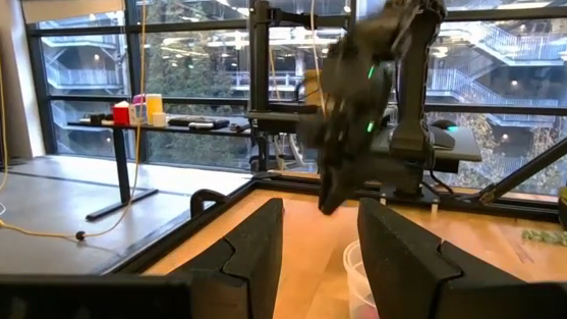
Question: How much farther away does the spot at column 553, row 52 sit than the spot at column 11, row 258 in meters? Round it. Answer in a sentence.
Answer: That's about 0.7 m.

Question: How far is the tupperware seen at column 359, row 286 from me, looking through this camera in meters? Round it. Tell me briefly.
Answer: 0.3 m.

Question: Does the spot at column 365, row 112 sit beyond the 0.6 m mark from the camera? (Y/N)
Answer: N

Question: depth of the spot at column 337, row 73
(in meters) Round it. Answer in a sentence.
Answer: The spot at column 337, row 73 sits about 0.4 m away.

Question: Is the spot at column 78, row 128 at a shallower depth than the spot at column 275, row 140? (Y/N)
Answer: N

